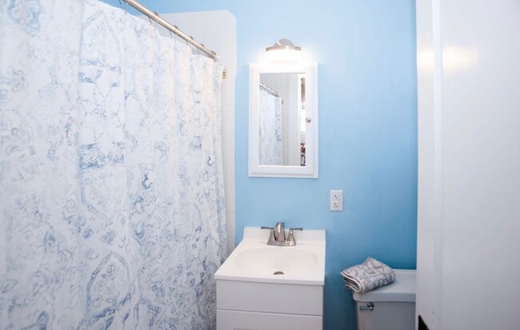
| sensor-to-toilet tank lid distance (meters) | 1.64 |
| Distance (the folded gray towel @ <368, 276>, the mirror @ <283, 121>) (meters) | 0.87 |
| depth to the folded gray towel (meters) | 1.66 |
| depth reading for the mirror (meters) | 1.93 |
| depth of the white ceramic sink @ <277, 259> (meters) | 1.83 |
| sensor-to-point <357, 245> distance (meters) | 1.88 |
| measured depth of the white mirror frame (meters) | 1.88 |
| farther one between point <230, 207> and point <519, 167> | point <230, 207> |
